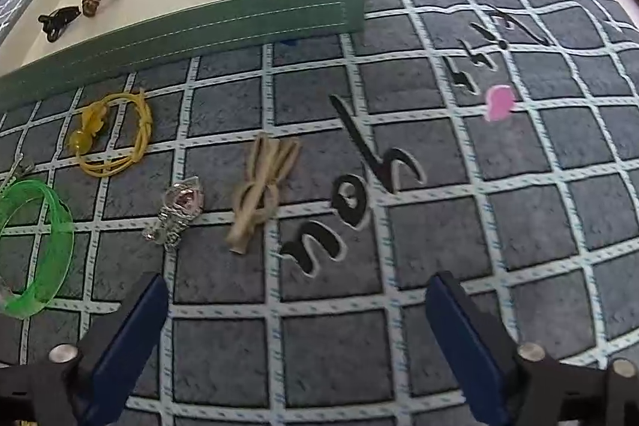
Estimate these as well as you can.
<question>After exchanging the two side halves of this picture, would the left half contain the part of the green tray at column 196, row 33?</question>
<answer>no</answer>
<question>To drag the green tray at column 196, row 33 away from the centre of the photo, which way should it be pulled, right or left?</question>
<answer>left</answer>
